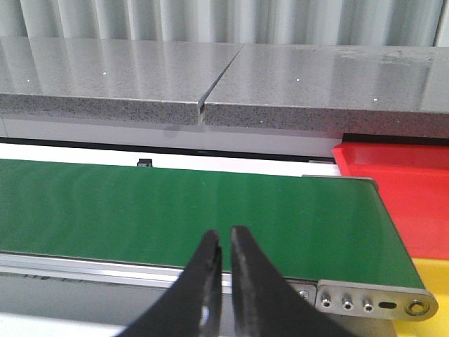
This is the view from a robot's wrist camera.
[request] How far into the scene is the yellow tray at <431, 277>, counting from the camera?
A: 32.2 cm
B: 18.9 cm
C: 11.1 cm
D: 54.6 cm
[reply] A: 32.2 cm
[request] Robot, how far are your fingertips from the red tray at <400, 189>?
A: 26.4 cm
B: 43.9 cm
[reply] B: 43.9 cm
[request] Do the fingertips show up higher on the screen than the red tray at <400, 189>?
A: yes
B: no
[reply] B: no
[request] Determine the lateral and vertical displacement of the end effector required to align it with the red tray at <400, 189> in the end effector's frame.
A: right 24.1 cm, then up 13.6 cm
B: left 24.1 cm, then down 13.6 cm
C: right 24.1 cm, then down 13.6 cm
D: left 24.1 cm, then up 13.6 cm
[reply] C: right 24.1 cm, then down 13.6 cm
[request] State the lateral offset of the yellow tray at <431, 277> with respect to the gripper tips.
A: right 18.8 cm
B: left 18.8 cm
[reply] A: right 18.8 cm
